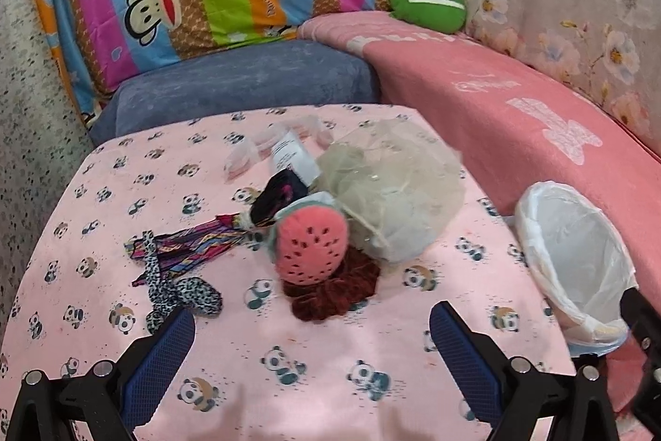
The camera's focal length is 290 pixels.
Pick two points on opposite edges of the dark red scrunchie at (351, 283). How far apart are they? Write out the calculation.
Physical span ≈ 8.6 cm
Edge pixels: (292, 309), (377, 264)
Span in the image = √((377 − 292)² + (309 − 264)²) = 96 px
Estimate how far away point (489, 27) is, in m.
0.844
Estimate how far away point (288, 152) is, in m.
0.347
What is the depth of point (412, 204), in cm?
24.0
